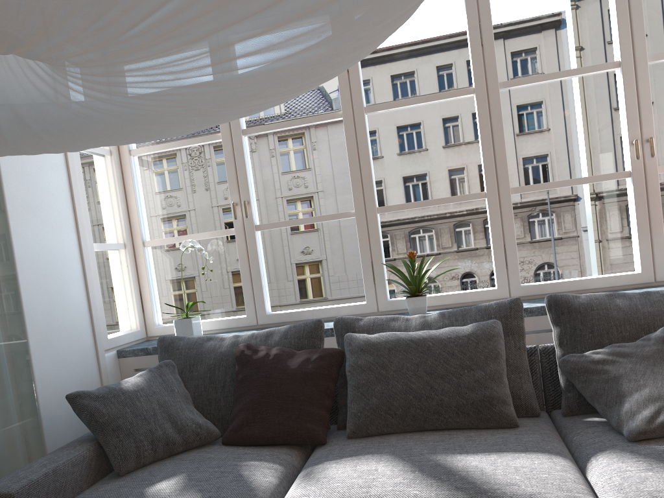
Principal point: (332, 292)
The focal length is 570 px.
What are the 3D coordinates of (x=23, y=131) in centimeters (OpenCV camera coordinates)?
(-55, -29, 102)

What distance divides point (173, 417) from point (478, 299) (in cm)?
162

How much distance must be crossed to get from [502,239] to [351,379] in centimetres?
118

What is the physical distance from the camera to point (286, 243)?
201ft

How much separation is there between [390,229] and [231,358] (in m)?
57.2

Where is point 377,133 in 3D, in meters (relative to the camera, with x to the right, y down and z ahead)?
(4.58, -16.15, 58.29)

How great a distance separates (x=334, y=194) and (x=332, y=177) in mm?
1794

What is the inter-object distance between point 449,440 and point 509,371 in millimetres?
431

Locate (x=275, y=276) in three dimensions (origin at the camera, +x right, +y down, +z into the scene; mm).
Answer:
(-6034, -1674, 61683)

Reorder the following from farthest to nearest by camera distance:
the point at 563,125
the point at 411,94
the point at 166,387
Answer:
the point at 411,94 → the point at 563,125 → the point at 166,387

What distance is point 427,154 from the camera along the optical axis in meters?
56.8

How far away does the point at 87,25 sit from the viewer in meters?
0.63

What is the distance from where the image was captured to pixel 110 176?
20270 millimetres

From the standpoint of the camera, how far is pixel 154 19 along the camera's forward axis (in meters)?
0.64

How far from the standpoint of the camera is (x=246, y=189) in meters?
3.18

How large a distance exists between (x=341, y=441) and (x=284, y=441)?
0.23 meters

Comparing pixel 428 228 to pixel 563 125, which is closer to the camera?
pixel 563 125

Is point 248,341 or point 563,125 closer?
point 248,341

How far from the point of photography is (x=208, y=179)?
62.2 metres

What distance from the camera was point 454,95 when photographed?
2.94m

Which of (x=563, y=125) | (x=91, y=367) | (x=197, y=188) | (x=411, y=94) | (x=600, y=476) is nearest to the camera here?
(x=600, y=476)

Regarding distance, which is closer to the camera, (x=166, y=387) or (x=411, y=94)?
(x=166, y=387)

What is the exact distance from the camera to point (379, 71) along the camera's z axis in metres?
57.1
